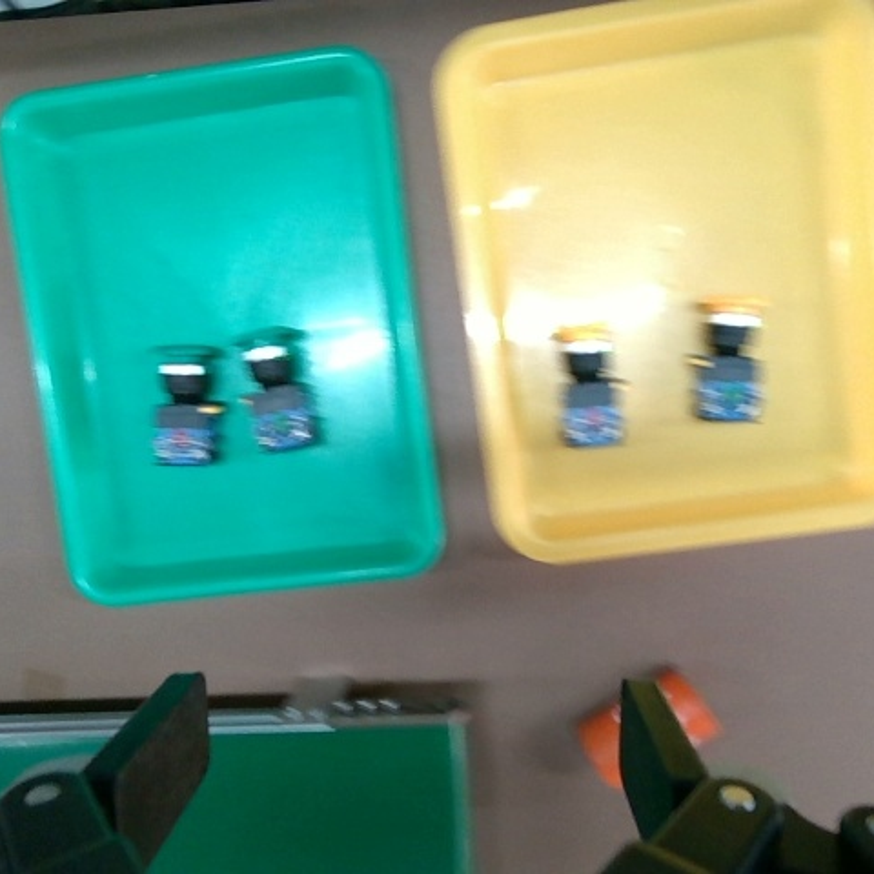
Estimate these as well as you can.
The estimated width of the green tray at (210,204) is 0.252 m.
Along the camera's viewing axis, the yellow tray at (654,155) is 0.449 m out.
